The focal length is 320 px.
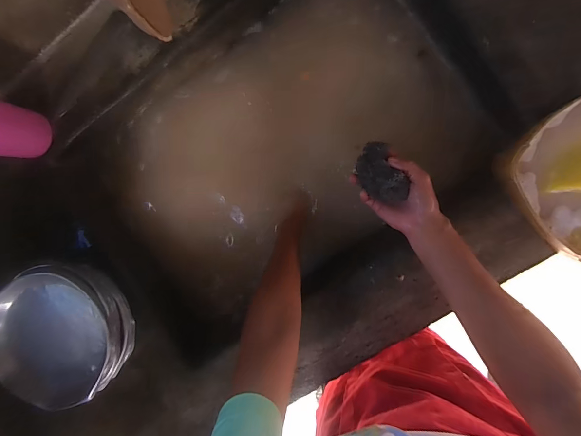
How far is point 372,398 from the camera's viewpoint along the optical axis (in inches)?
22.11

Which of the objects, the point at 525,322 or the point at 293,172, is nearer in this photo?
the point at 525,322

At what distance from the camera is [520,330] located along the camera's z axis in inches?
14.39

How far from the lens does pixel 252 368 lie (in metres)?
0.376

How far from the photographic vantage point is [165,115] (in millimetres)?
550

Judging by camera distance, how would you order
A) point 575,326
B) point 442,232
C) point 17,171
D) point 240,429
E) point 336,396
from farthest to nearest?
point 575,326 → point 336,396 → point 17,171 → point 442,232 → point 240,429

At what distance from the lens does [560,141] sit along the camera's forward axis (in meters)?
0.410

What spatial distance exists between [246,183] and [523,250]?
44.5cm

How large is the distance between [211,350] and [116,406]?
0.639 feet

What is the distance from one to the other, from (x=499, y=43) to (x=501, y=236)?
265mm

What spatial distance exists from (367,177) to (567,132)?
233 millimetres

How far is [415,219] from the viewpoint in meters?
0.435

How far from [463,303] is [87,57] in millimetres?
635

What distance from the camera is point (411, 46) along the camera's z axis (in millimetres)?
530

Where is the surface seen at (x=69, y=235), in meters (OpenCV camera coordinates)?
(-0.415, 0.032, 0.576)

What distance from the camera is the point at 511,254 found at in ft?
1.584

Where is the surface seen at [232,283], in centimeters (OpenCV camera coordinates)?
(-11.1, 12.1, 59.7)

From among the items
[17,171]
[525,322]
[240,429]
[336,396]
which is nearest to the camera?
[240,429]

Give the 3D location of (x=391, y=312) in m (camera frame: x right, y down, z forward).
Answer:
(0.149, 0.141, 0.502)

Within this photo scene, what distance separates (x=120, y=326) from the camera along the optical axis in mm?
473

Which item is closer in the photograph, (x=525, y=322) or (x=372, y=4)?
(x=525, y=322)

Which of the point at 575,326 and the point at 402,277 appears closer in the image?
the point at 402,277

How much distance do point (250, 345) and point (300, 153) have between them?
0.384 m
